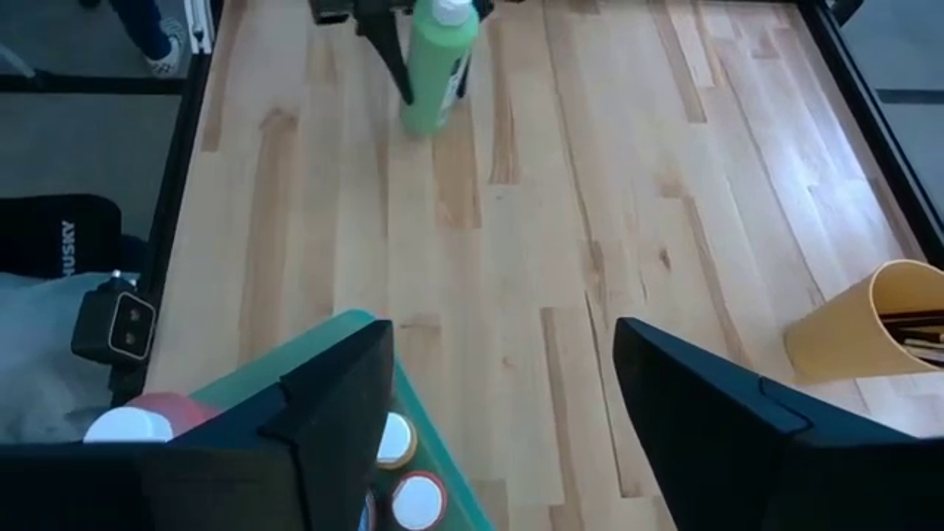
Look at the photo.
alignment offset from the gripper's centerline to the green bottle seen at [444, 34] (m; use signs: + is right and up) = (-0.029, 0.087)
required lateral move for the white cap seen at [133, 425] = left
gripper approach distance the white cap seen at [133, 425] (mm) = 73
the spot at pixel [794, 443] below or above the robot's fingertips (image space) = below
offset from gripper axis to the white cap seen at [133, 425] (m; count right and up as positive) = (-0.158, -0.085)
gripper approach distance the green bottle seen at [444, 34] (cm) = 27.9
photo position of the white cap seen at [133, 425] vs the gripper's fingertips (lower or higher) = lower
